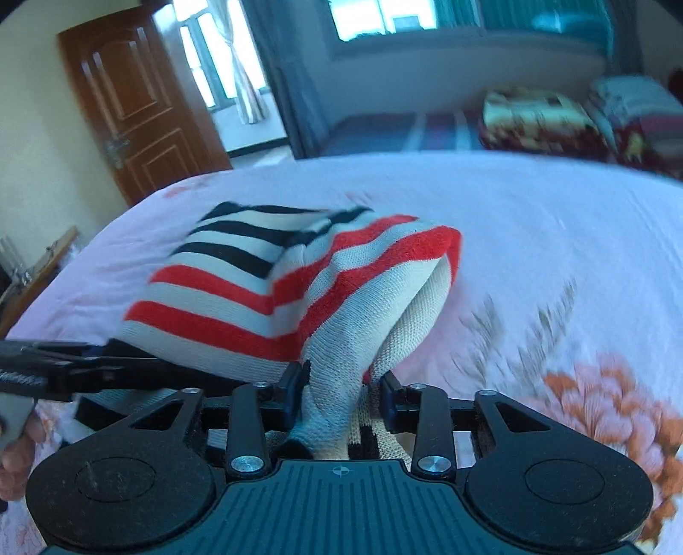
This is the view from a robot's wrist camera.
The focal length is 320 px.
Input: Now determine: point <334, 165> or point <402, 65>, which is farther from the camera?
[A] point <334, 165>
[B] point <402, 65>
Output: [B] point <402, 65>
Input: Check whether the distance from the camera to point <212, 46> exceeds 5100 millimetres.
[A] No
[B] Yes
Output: [A] No
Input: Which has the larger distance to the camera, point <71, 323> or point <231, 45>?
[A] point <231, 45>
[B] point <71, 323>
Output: [A] point <231, 45>
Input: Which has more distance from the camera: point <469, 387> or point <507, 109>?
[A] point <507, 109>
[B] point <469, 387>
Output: [A] point <507, 109>
